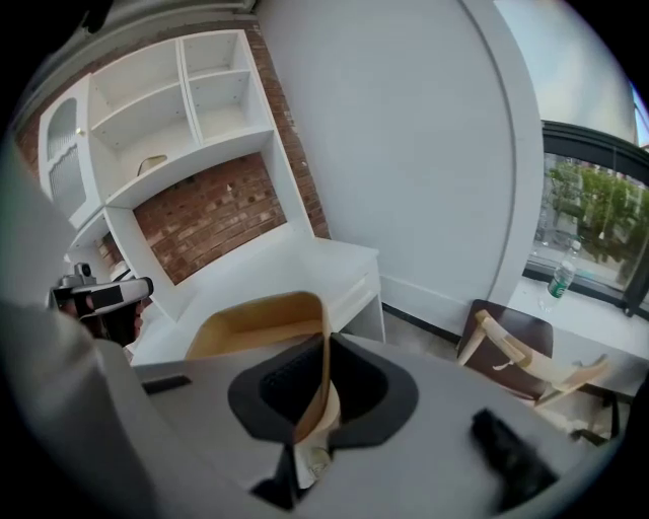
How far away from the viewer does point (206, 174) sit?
2.012 ft

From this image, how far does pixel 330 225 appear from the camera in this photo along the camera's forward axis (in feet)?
3.76

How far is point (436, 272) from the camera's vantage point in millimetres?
650

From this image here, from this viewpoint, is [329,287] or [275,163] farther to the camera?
[275,163]

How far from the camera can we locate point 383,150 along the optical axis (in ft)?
1.82

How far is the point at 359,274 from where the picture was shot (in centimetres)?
42.8

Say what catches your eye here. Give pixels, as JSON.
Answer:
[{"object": "container", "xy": [254, 322]}]

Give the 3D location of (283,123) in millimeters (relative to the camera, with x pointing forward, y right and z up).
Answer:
(772, -285, 880)

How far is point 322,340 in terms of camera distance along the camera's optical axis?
10.0 cm

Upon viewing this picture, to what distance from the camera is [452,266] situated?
0.57 m

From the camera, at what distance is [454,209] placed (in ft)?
1.53

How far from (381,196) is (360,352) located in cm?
75.6

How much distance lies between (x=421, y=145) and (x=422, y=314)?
2.943ft

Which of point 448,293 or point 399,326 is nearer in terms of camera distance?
point 448,293

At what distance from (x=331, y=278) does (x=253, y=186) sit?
0.74m

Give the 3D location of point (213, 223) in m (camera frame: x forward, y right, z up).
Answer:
(0.698, -0.612, 0.192)

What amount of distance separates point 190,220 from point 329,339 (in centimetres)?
91.4

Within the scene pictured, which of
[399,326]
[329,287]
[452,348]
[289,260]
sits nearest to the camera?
[329,287]
